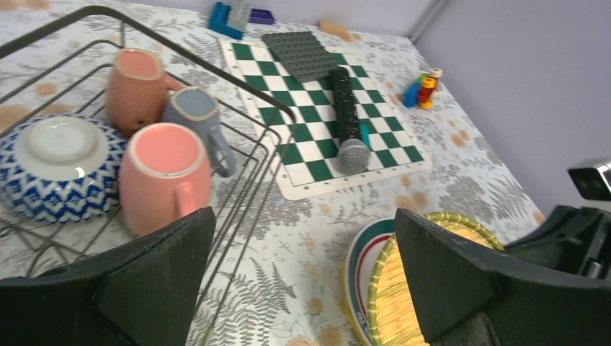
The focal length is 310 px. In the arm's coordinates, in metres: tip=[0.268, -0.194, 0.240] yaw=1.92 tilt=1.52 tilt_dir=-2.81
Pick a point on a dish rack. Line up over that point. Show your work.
Dish rack: at (37, 237)
Spot straight below the gripper: (217, 316)
Gap right in the picture ~ -0.181 m
Gap up in the picture ~ 0.053 m
Picture right, in the arm's axes = (cos(yaw), sin(yaw)) = (cos(1.92), sin(1.92)) = (-0.342, 0.940)
Picture up, in the arm's axes = (-sin(yaw), cos(yaw)) = (-0.940, -0.342)
Move = gap right * picture right + gap up * picture up = -0.181 * (-0.342, 0.940) + 0.053 * (-0.940, -0.342) = (0.012, -0.188) m
Target = tip + move = (0.268, -0.194) + (0.012, -0.188) = (0.280, -0.382) m
Distance to move = sqrt(0.012**2 + (-0.188)**2) = 0.188 m
Lined up to begin with (within 0.02 m)? 0.188 >= 0.02, so no
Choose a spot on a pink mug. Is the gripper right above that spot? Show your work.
Pink mug: at (164, 171)
Spot straight below the gripper: (217, 316)
Gap right in the picture ~ -0.076 m
Gap up in the picture ~ 0.074 m
Picture right, in the arm's axes = (cos(yaw), sin(yaw)) = (cos(1.92), sin(1.92)) = (-0.342, 0.940)
Picture up, in the arm's axes = (-sin(yaw), cos(yaw)) = (-0.940, -0.342)
Move = gap right * picture right + gap up * picture up = -0.076 * (-0.342, 0.940) + 0.074 * (-0.940, -0.342) = (-0.044, -0.097) m
Target = tip + move = (0.268, -0.194) + (-0.044, -0.097) = (0.224, -0.291) m
Distance to move = sqrt((-0.044)**2 + (-0.097)**2) = 0.107 m
Lined up (within 0.02 m)? 0.107 >= 0.02, so no
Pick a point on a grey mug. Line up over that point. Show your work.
Grey mug: at (192, 108)
Spot straight below the gripper: (217, 316)
Gap right in the picture ~ -0.073 m
Gap up in the picture ~ 0.161 m
Picture right, in the arm's axes = (cos(yaw), sin(yaw)) = (cos(1.92), sin(1.92)) = (-0.342, 0.940)
Picture up, in the arm's axes = (-sin(yaw), cos(yaw)) = (-0.940, -0.342)
Move = gap right * picture right + gap up * picture up = -0.073 * (-0.342, 0.940) + 0.161 * (-0.940, -0.342) = (-0.126, -0.124) m
Target = tip + move = (0.268, -0.194) + (-0.126, -0.124) = (0.142, -0.318) m
Distance to move = sqrt((-0.126)**2 + (-0.124)**2) = 0.177 m
Lined up to begin with (within 0.02 m)? 0.177 >= 0.02, so no
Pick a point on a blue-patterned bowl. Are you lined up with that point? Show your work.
Blue-patterned bowl: at (62, 149)
Spot straight below the gripper: (217, 316)
Gap right in the picture ~ -0.168 m
Gap up in the picture ~ 0.105 m
Picture right, in the arm's axes = (cos(yaw), sin(yaw)) = (cos(1.92), sin(1.92)) = (-0.342, 0.940)
Picture up, in the arm's axes = (-sin(yaw), cos(yaw)) = (-0.940, -0.342)
Move = gap right * picture right + gap up * picture up = -0.168 * (-0.342, 0.940) + 0.105 * (-0.940, -0.342) = (-0.041, -0.194) m
Target = tip + move = (0.268, -0.194) + (-0.041, -0.194) = (0.227, -0.388) m
Distance to move = sqrt((-0.041)**2 + (-0.194)**2) = 0.198 m
Lined up (within 0.02 m)? 0.198 >= 0.02, so no
